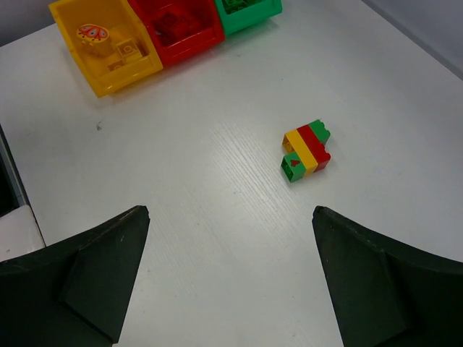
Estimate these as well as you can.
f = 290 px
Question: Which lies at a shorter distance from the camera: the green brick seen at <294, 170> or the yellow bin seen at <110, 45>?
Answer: The green brick

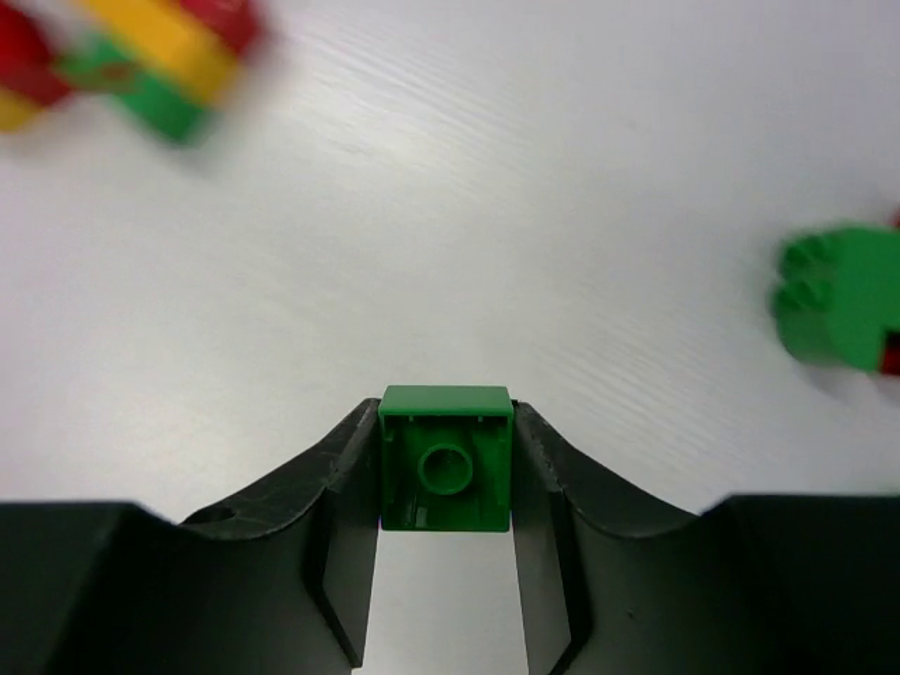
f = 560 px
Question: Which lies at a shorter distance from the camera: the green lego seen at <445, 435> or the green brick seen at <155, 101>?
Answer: The green lego

